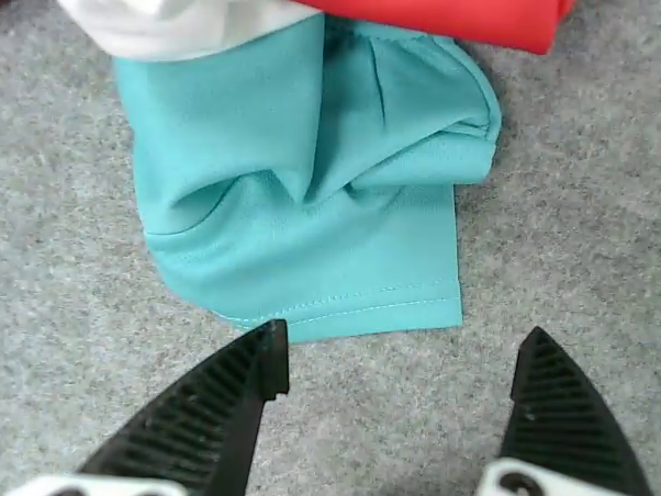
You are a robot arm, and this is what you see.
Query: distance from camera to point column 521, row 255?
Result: about 188 mm
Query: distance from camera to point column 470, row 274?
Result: about 189 mm
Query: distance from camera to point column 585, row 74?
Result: about 172 mm
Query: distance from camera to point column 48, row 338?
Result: about 197 mm
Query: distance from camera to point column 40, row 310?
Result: about 195 mm
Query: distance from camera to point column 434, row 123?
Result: about 151 mm
